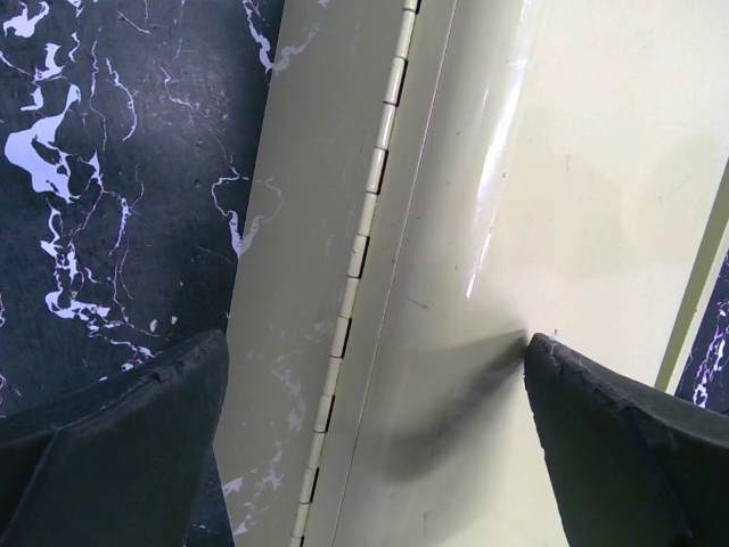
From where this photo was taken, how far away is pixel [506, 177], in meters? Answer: ~0.124 meters.
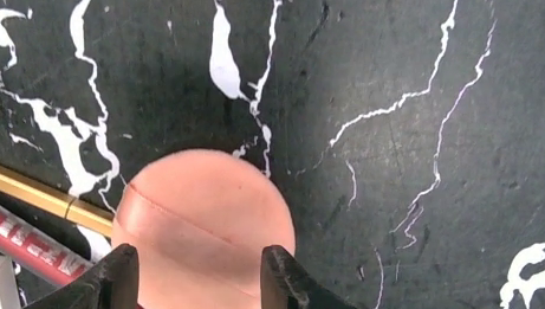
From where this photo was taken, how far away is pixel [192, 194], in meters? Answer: ~0.156 meters.
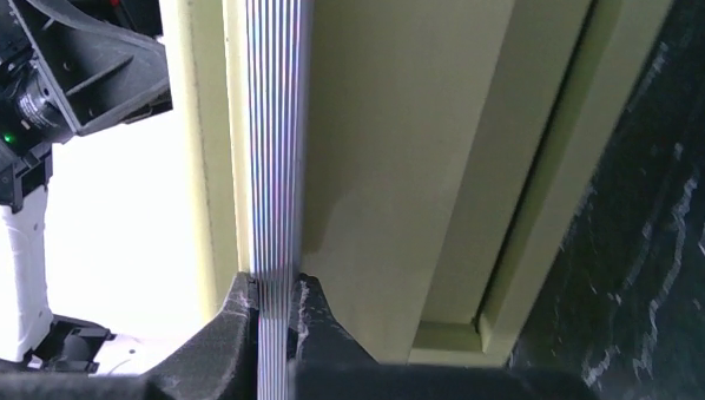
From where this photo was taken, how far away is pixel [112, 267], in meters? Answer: ~0.812 meters.
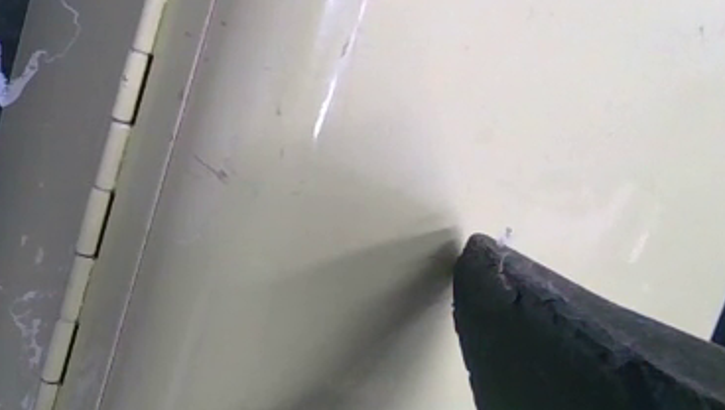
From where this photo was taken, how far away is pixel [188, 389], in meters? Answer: ~0.133 meters.
